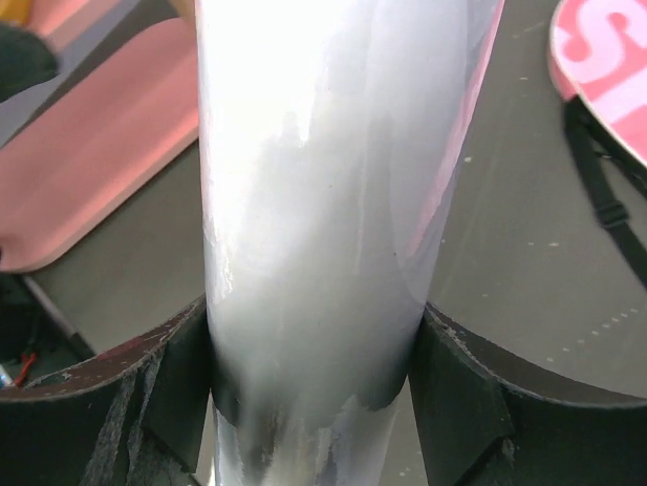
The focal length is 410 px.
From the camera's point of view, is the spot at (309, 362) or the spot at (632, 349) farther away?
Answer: the spot at (632, 349)
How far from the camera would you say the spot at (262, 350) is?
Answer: about 9.5 centimeters
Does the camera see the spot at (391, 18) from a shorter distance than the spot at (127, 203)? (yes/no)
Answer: yes
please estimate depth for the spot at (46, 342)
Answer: about 44.2 centimeters
